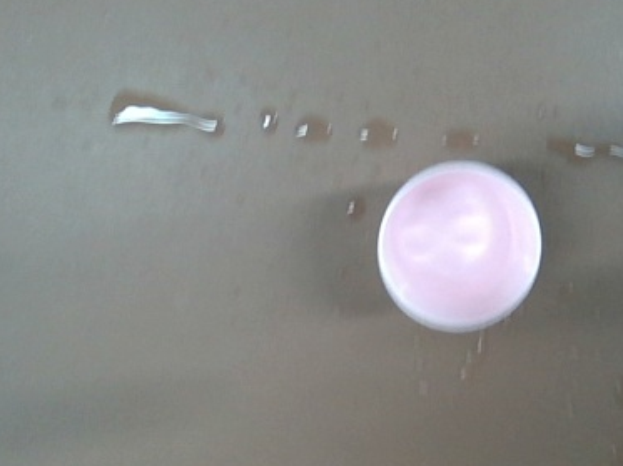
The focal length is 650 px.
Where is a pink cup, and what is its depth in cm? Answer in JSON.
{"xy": [461, 233], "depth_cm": 30.2}
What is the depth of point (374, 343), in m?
0.40
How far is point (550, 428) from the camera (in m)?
0.42
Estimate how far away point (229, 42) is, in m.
0.35
